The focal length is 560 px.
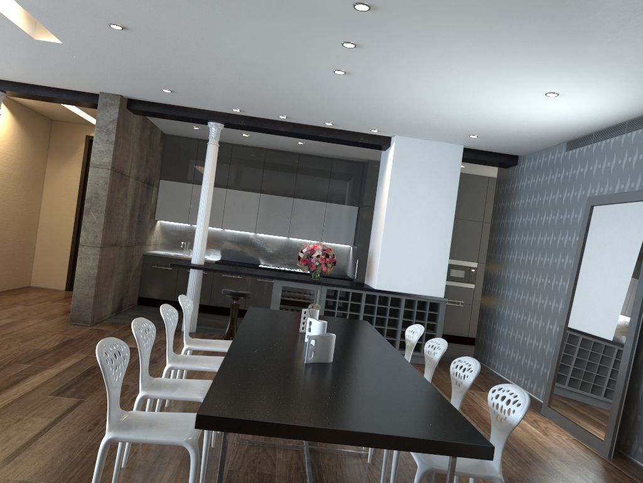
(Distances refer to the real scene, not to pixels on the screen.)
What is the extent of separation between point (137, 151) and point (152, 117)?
0.68 meters

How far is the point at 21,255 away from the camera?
372 inches

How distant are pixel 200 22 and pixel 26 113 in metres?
6.06

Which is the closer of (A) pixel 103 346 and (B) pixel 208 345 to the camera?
(A) pixel 103 346

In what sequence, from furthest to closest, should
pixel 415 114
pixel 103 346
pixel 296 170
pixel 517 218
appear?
pixel 296 170, pixel 517 218, pixel 415 114, pixel 103 346

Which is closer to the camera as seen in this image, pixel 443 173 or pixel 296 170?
pixel 443 173

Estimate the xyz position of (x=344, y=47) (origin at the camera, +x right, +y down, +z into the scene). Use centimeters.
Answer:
(18, -152, 438)

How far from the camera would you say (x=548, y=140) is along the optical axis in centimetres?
656

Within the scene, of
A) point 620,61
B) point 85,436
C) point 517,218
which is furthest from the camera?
point 517,218

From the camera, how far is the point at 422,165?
7437 millimetres

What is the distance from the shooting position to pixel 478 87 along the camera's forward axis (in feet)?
16.2

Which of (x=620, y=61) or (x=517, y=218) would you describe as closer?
(x=620, y=61)

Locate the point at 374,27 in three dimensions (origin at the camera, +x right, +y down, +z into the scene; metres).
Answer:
(0.37, -1.50, 3.90)

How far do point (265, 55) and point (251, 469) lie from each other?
332cm

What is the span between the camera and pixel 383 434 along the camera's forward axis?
7.26 feet

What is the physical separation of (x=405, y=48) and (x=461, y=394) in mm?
2540

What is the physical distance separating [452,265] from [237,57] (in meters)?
6.05

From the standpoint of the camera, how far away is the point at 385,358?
149 inches

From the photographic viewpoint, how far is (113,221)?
753cm

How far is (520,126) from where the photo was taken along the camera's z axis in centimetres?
607

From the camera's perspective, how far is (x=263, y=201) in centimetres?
996

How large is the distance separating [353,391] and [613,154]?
416 cm

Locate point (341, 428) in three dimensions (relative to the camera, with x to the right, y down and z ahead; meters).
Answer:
(0.08, 0.74, 2.22)
